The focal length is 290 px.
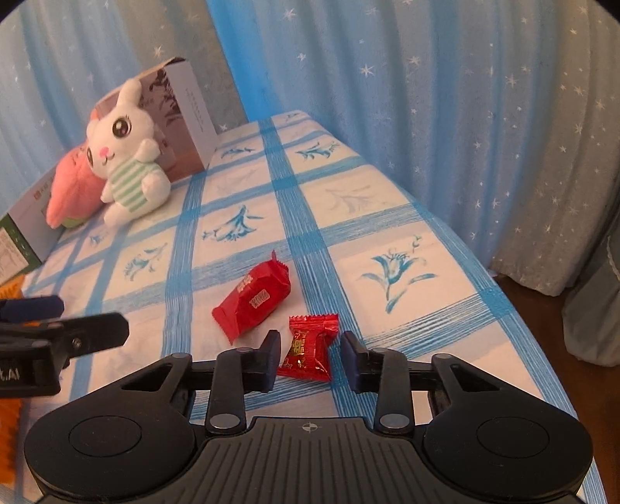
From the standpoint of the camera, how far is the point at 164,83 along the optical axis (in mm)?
307

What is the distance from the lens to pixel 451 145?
58.2 centimetres

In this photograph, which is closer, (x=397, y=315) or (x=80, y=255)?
(x=397, y=315)

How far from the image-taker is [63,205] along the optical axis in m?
0.350

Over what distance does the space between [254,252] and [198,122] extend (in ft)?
0.985

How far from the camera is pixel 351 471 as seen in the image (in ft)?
0.141

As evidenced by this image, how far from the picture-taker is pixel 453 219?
75.8 centimetres

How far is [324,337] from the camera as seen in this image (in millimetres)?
169

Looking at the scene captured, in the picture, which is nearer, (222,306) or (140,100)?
(222,306)

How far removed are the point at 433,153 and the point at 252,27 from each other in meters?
0.477

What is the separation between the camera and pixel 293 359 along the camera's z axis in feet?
0.532

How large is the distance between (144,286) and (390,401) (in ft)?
0.861

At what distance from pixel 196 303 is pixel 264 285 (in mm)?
73

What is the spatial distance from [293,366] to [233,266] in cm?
11.7

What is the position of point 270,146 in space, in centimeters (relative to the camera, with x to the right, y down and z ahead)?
(-5.8, -18.5, 41.3)

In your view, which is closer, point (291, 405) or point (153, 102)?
point (291, 405)

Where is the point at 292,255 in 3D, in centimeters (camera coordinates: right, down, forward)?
(-1.3, -1.1, 23.8)

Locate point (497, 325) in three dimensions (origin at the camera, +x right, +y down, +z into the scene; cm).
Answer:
(12.3, 3.7, 15.7)

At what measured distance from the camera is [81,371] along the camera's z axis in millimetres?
198

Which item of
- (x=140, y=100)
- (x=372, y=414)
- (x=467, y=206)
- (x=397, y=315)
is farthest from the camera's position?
(x=467, y=206)

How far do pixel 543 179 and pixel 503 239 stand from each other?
27.2cm

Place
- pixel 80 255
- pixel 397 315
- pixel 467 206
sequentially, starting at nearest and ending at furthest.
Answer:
pixel 397 315
pixel 80 255
pixel 467 206

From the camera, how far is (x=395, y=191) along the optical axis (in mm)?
270
